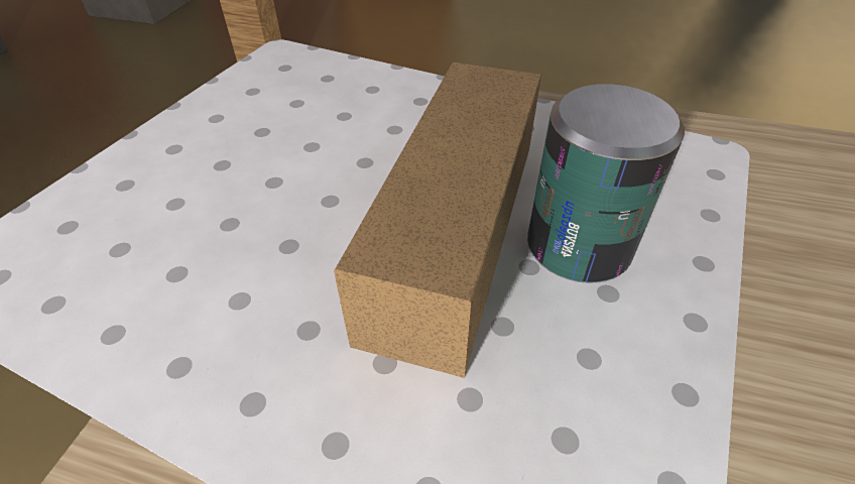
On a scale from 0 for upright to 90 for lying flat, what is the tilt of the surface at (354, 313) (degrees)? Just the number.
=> 0
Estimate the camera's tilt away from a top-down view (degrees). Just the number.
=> 44
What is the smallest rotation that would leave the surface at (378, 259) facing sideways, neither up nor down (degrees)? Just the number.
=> 90
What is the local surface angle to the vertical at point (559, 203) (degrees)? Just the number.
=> 0
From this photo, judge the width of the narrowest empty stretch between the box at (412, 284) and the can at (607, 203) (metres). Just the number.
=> 0.016
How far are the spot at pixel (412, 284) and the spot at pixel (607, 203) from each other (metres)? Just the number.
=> 0.123
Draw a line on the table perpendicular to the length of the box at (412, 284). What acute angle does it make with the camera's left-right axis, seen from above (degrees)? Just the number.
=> 17
